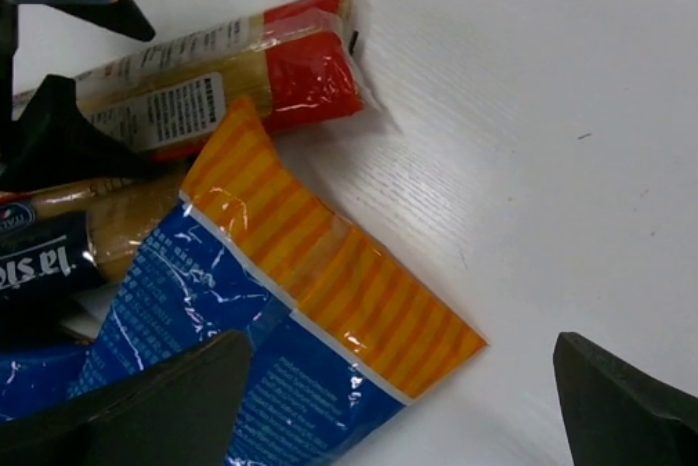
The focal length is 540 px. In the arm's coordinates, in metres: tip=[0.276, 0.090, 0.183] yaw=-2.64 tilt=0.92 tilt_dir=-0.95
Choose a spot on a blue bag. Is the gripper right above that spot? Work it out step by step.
Blue bag: at (271, 321)
Where the gripper would land: (455, 319)
Offset right in the image ≈ -0.083 m
Offset up in the image ≈ 0.000 m
Image right, in the arm's axes = (cos(yaw), sin(yaw)) = (cos(-2.64), sin(-2.64)) = (-0.877, -0.481)
Image up, in the arm's axes = (-sin(yaw), cos(yaw)) = (0.481, -0.877)
Move = offset right × image right + offset up × image up = -0.083 × (-0.877, -0.481) + 0.000 × (0.481, -0.877) = (0.073, 0.040) m
Target = tip + move = (0.276, 0.090) + (0.073, 0.040) = (0.349, 0.130) m
Distance to move = √(0.073² + 0.040²) = 0.083 m
Lined up (within 0.02 m)? 0.083 ≥ 0.02, so no
